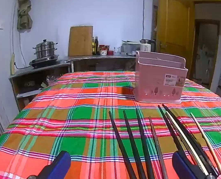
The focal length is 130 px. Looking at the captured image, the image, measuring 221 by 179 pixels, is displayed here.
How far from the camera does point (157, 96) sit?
1.128 ft

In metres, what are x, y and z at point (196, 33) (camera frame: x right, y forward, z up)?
(2.331, 2.729, 1.752)

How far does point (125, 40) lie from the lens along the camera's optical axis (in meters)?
1.842

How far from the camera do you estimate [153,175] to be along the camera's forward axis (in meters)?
0.133

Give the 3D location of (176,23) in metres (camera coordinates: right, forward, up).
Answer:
(0.975, 1.587, 1.107)

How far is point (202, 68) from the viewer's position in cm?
315.1

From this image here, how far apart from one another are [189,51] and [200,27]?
1854mm

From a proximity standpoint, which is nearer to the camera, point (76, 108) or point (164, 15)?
point (76, 108)

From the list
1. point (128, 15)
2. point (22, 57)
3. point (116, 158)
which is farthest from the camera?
point (128, 15)

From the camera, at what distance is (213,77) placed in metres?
2.349

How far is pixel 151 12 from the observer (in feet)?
5.835

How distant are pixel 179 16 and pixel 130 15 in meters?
0.778

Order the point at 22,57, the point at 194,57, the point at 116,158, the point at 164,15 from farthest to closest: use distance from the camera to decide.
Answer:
the point at 194,57 > the point at 164,15 > the point at 22,57 > the point at 116,158

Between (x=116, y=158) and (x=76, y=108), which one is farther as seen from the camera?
(x=76, y=108)

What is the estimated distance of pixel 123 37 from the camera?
5.948 feet

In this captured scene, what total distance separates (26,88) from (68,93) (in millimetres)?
1248

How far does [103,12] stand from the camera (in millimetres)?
1612

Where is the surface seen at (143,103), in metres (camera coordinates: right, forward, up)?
(0.091, 0.340, -0.038)

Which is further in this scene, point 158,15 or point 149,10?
point 149,10

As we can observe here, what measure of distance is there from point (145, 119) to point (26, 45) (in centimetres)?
185.8

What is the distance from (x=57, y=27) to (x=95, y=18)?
532 mm

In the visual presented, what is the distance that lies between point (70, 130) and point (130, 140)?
11.7 cm

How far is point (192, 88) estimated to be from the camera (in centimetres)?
47.4
